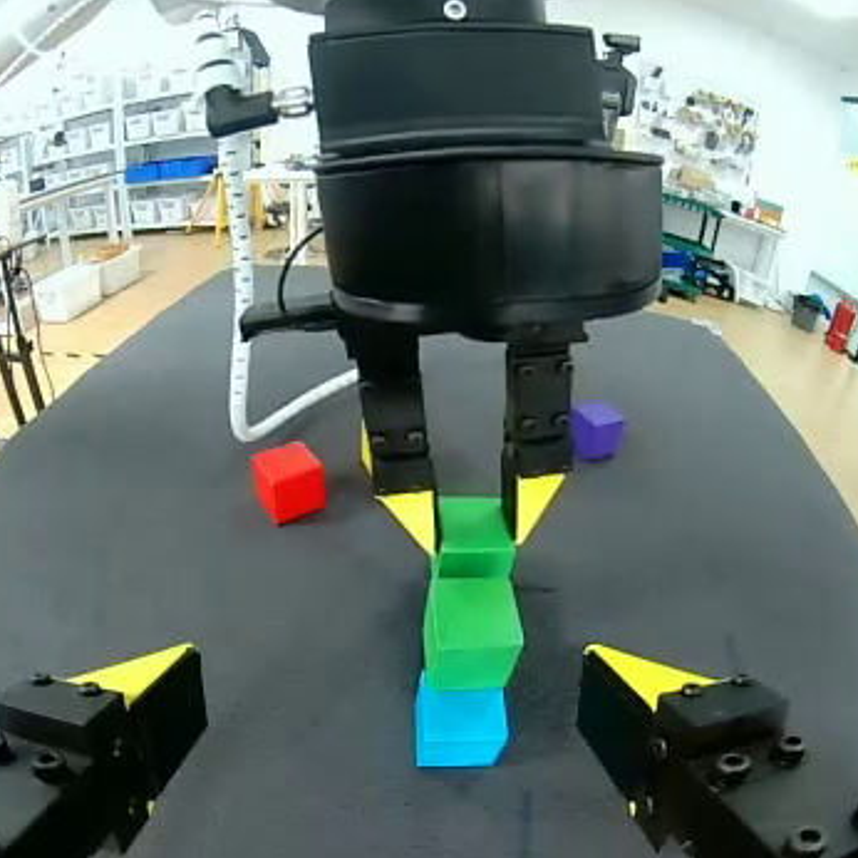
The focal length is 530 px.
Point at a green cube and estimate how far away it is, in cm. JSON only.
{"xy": [474, 638], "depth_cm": 16.6}
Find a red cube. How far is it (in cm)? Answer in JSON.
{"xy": [291, 487], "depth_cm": 27.5}
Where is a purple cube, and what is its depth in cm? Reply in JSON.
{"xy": [596, 420], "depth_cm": 33.9}
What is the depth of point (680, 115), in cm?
313.4
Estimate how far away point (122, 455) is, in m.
0.320
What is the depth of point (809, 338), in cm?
324.6
